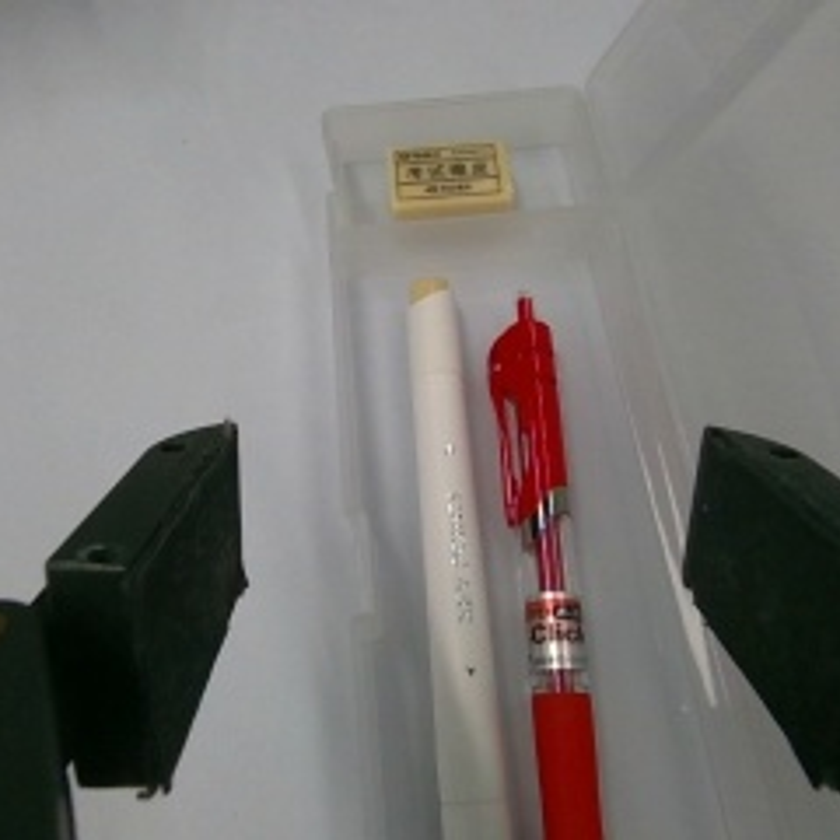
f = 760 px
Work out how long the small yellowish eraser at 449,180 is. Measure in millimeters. 32 mm.
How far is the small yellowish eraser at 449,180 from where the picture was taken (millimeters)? 203 mm from the camera.
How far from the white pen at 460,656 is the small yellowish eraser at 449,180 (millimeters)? They're about 122 mm apart.
